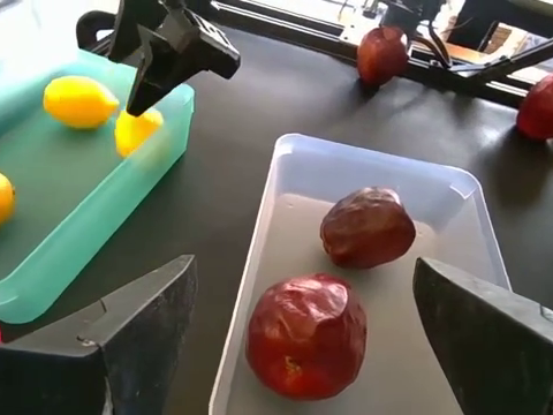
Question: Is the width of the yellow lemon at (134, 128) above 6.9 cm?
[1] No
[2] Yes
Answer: 1

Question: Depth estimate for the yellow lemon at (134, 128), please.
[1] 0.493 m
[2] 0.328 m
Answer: 2

